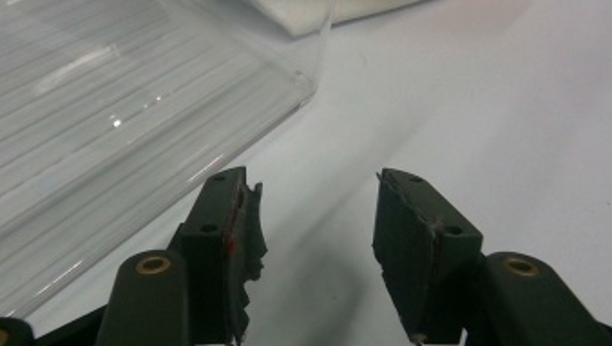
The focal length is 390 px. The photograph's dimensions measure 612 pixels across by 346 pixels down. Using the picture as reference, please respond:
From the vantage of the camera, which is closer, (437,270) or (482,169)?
(437,270)

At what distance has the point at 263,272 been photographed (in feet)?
0.370

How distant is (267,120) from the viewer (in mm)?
148

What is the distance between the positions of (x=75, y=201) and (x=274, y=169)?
0.212 ft

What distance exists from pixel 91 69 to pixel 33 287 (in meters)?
0.089

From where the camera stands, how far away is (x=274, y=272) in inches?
4.46

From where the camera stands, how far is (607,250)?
0.135 meters

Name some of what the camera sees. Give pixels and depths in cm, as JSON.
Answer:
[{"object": "tray", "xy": [57, 125], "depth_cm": 13.3}]

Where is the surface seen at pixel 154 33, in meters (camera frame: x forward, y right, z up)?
(0.170, -0.066, 0.061)

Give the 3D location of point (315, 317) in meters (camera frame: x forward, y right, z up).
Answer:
(0.107, 0.003, -0.040)

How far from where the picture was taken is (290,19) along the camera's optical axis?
173 millimetres

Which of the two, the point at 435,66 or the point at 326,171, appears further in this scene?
the point at 435,66

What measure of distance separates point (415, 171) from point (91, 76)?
12.9 centimetres

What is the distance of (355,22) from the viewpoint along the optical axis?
0.190m

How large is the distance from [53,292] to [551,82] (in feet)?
0.690

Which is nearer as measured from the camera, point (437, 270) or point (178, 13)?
point (437, 270)

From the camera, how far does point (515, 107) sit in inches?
6.75

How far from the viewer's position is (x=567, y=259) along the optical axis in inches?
5.15
